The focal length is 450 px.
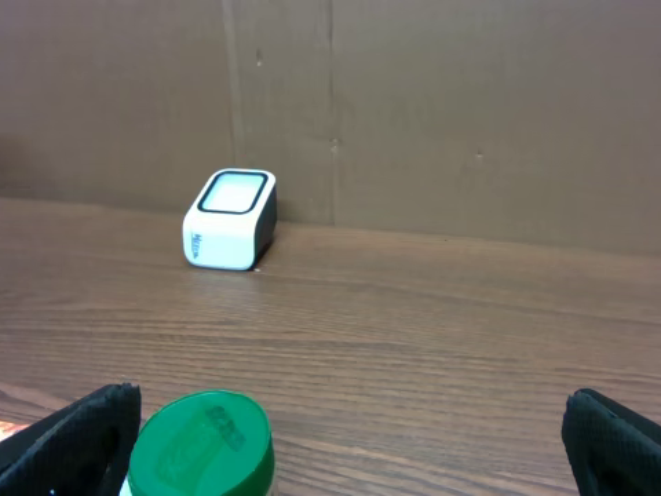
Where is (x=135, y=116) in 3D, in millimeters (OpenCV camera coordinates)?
(-287, -195, 674)

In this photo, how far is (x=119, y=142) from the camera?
70.0 centimetres

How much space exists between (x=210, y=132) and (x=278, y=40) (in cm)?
16.7

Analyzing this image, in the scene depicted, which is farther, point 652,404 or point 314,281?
point 314,281

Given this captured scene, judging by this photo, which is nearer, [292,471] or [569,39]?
[292,471]

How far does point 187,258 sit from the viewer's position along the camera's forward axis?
54.2 cm

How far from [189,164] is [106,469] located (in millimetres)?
642

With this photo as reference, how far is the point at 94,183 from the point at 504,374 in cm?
68.7

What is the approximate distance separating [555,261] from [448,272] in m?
0.146

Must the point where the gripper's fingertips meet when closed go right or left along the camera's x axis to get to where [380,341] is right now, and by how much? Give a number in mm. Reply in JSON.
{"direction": "right", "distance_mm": 42}

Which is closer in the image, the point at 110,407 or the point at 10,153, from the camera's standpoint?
the point at 110,407

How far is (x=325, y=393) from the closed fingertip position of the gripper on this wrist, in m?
0.269

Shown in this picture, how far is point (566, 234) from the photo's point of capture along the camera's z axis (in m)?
0.580

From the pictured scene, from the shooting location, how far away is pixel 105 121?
69.2 cm

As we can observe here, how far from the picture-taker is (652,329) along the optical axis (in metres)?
0.417

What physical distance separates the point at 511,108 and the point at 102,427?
0.558 meters

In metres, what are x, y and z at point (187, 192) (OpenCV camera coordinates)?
(-0.220, -0.087, 0.707)

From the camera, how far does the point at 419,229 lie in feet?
2.072

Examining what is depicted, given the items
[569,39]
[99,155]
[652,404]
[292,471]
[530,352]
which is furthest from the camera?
[99,155]

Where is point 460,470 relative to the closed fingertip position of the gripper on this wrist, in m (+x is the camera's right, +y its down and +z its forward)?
(0.080, 0.110, 0.191)

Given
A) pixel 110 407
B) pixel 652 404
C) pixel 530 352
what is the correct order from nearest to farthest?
1. pixel 110 407
2. pixel 652 404
3. pixel 530 352

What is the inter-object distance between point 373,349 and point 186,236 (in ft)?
0.870

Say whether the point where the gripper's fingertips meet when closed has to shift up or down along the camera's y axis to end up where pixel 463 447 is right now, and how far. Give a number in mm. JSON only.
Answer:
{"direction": "down", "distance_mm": 103}

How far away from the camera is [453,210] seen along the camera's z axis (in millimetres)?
606

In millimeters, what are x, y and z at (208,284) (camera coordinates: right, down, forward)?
(-136, 41, 512)

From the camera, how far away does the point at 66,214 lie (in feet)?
2.358

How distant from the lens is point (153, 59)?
24.71 inches
